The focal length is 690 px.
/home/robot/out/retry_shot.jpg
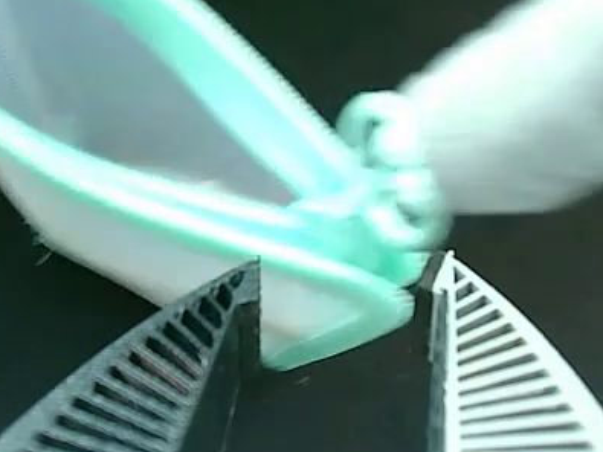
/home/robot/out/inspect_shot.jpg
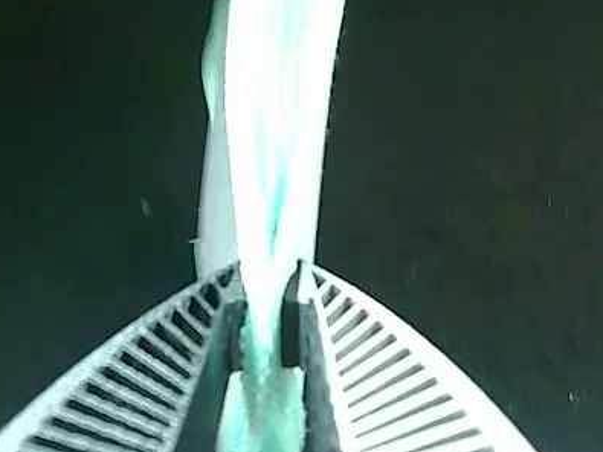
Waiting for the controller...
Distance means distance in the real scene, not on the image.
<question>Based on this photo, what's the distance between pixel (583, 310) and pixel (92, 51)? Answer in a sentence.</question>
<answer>Between pixel (583, 310) and pixel (92, 51), the distance is 27.4 centimeters.</answer>
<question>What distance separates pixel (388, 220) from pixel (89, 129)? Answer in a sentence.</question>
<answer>The actual distance between pixel (388, 220) and pixel (89, 129) is close to 15.4 centimeters.</answer>
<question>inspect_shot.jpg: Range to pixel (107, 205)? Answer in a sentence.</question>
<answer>The estimated depth of pixel (107, 205) from the camera is 33.2 centimeters.</answer>
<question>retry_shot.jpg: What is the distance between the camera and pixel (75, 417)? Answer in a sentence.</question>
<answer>Pixel (75, 417) has a depth from the camera of 9.2 centimeters.</answer>
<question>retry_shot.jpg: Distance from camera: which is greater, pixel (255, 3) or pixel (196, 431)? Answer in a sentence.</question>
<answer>Between pixel (255, 3) and pixel (196, 431), the object deeper in the scene is pixel (255, 3).</answer>
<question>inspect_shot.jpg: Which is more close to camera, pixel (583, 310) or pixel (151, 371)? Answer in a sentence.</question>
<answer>Of pixel (583, 310) and pixel (151, 371), the lower depth value goes to pixel (151, 371).</answer>
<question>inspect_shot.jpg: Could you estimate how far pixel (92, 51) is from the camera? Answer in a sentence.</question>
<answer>The estimated depth of pixel (92, 51) from the camera is 35.3 centimeters.</answer>
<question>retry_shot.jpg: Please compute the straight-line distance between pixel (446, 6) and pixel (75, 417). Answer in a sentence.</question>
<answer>The distance of pixel (446, 6) from pixel (75, 417) is about 31.9 centimeters.</answer>
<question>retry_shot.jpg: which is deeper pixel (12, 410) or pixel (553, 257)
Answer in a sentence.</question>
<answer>Comparing how far pixel (12, 410) and pixel (553, 257) are from the camera, the farther is pixel (553, 257).</answer>
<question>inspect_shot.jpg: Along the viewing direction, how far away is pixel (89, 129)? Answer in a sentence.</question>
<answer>The distance from the camera to pixel (89, 129) comes out to 34.2 centimeters.</answer>
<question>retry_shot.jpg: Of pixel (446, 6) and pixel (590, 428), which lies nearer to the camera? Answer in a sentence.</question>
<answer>Pixel (446, 6) and pixel (590, 428) differ in depth, and the closer of them is pixel (590, 428).</answer>
